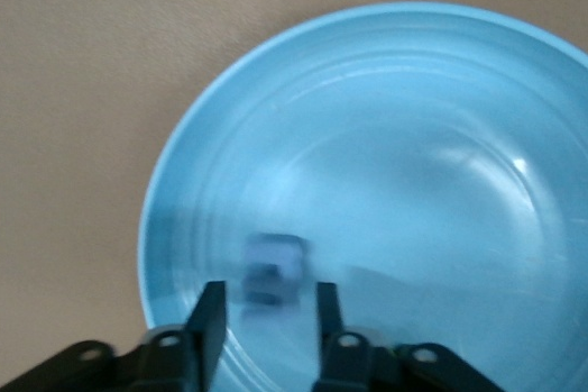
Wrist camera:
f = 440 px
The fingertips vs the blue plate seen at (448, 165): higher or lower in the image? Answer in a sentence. In the image, the fingertips appear lower than the blue plate seen at (448, 165).
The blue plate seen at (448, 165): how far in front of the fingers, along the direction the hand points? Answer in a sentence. The approach depth from the fingertips to the blue plate seen at (448, 165) is about 0.007 m.
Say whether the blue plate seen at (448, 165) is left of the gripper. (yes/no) No.
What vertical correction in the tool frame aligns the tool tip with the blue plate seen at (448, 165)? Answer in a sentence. Relative to where the jaws point in the wrist view, the blue plate seen at (448, 165) is 0.059 m up.
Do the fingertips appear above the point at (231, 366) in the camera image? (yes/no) Yes.
